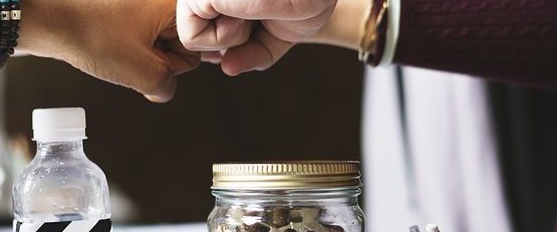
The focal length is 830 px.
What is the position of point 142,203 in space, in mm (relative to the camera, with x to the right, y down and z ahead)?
(-419, 268, 2527)

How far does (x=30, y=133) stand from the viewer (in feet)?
7.80

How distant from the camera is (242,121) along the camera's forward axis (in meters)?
2.56

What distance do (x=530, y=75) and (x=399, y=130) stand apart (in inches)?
44.1

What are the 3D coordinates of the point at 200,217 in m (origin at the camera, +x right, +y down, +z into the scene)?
(-0.24, 0.32, 2.58)

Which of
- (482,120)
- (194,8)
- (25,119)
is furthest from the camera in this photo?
(25,119)

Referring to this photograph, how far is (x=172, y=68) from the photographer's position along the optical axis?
80cm

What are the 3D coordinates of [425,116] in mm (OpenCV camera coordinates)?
(360, 0, 2057)

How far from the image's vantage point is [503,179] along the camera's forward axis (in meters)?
1.94

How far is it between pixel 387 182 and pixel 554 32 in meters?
1.28

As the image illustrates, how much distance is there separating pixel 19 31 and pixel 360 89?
6.38 feet

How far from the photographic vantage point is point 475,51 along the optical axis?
101cm

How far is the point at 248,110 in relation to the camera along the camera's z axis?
2.56m

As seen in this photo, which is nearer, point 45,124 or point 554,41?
point 45,124

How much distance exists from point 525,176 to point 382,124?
462 mm

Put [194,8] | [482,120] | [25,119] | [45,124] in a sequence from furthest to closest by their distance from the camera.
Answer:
[25,119] → [482,120] → [194,8] → [45,124]

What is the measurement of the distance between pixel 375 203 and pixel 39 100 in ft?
3.39

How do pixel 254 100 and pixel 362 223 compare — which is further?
pixel 254 100

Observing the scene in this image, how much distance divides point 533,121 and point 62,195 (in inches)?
59.7

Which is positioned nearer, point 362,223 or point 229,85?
point 362,223

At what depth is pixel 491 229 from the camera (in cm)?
190

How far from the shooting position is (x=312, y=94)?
8.36ft

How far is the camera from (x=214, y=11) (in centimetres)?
72
